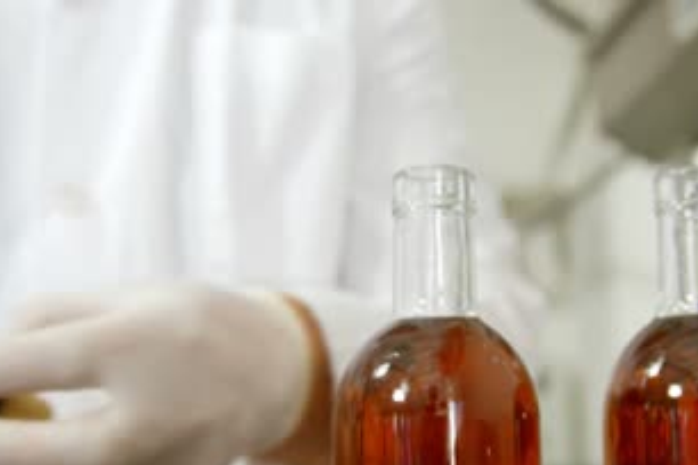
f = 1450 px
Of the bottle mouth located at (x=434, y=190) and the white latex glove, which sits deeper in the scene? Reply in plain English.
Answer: Between the bottle mouth located at (x=434, y=190) and the white latex glove, the more distant from the lens is the white latex glove.
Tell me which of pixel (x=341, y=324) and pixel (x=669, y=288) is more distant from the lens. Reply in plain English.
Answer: Of the pair pixel (x=341, y=324) and pixel (x=669, y=288), the one farther out is pixel (x=341, y=324).
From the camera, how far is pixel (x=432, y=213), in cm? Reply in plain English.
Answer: Pixel (x=432, y=213) lies at roughly 51.8 cm from the camera.
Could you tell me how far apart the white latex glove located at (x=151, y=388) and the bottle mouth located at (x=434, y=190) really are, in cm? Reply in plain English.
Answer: Measured in 3D, the distance from the white latex glove located at (x=151, y=388) to the bottle mouth located at (x=434, y=190) is 18.9 cm.
